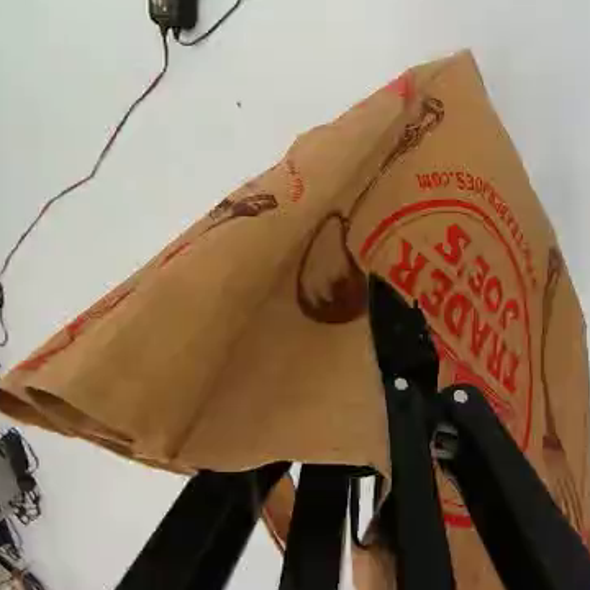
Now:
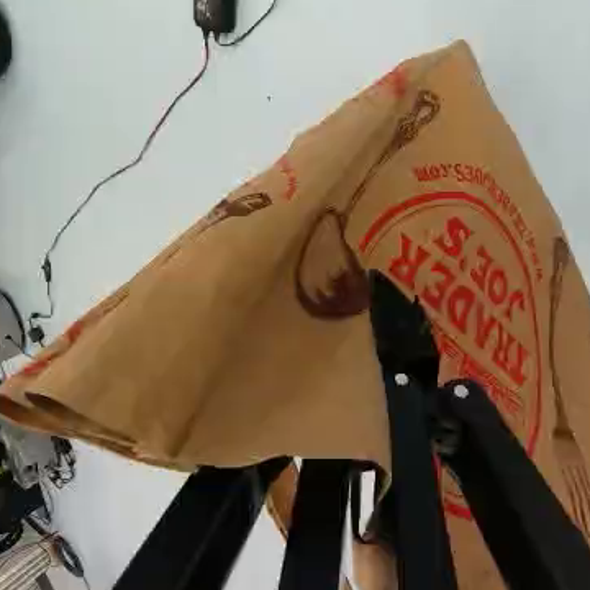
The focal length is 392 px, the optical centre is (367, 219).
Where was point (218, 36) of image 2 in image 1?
[179, 34]
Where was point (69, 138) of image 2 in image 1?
[16, 150]
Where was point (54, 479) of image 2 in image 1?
[20, 515]
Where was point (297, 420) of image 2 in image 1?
moved
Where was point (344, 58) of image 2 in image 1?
[324, 58]
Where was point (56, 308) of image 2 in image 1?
[11, 336]
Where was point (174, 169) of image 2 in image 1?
[133, 185]
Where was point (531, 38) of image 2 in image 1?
[544, 35]
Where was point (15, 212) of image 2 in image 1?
out of view
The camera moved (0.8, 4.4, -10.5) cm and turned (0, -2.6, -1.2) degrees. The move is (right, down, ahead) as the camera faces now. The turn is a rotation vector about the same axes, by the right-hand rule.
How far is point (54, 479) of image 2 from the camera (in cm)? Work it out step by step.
In image 1: (20, 515)
Lens distortion: too large to triangulate
Depth: about 212.6 cm
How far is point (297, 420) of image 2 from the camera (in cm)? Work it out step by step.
In image 1: it moved, so can't triangulate
Depth: about 12.0 cm
